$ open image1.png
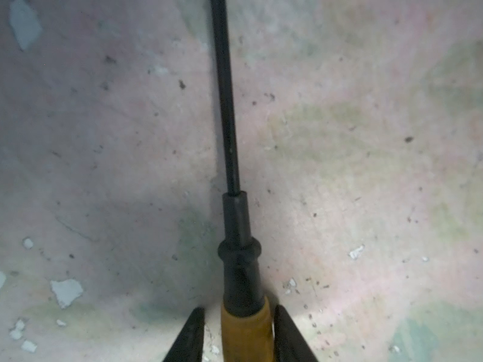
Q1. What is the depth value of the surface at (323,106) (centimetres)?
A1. Around 7 cm

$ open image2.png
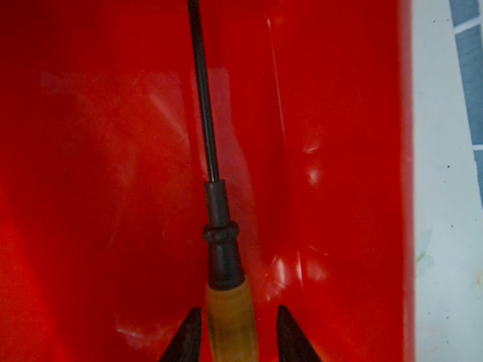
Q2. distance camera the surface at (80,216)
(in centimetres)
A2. Around 8 cm

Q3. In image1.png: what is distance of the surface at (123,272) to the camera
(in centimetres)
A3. Around 8 cm

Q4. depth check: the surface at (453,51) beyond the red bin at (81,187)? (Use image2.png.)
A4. Yes

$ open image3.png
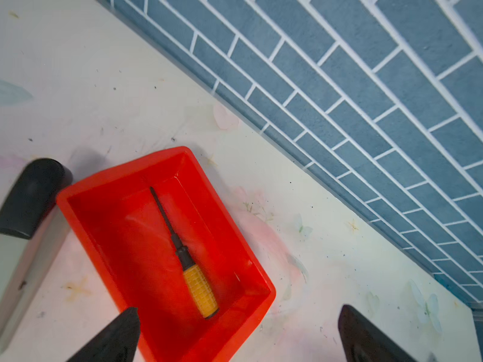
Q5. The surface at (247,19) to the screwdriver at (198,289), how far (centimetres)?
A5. Around 34 cm

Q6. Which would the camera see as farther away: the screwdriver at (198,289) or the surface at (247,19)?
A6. The surface at (247,19)

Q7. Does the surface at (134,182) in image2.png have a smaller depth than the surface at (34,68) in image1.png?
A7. No

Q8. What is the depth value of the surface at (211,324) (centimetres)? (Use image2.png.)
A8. Around 8 cm

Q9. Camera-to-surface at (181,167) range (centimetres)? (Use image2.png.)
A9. Around 9 cm

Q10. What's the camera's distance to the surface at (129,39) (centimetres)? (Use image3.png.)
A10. Around 35 cm

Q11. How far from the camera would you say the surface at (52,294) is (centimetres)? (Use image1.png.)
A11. Around 9 cm

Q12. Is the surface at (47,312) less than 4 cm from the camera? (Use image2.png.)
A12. No

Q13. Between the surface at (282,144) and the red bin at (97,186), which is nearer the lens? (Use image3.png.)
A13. The red bin at (97,186)

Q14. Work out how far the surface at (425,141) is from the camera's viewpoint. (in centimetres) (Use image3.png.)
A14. Around 32 cm

